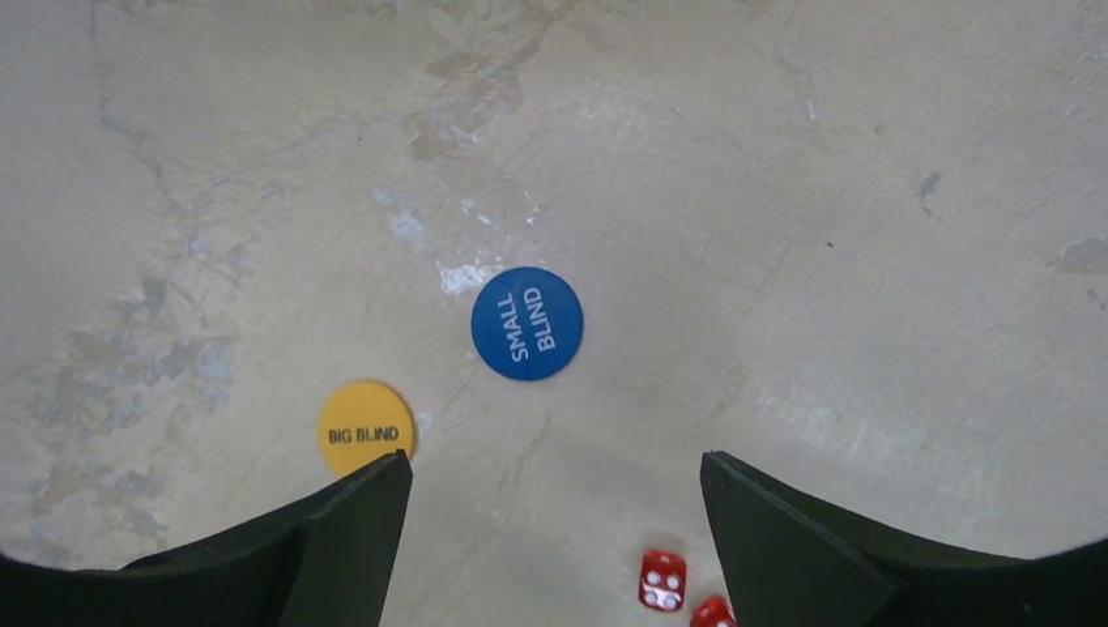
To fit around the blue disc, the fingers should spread 0.049 m.
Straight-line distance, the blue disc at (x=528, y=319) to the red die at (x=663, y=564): 0.112 m.
